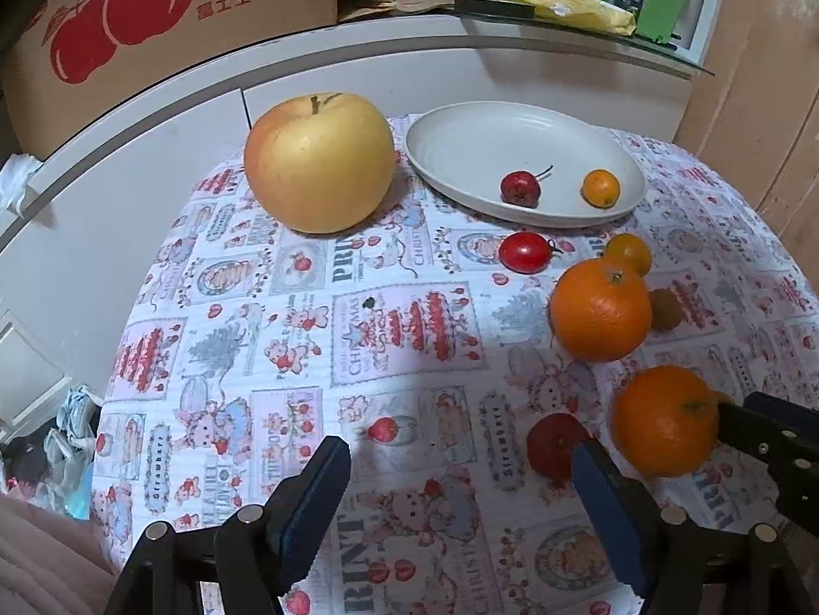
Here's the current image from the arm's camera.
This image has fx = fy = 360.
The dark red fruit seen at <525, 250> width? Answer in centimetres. ~3.0 centimeters
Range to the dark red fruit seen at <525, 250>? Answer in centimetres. ~19.0 centimeters
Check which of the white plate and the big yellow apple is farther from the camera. the white plate
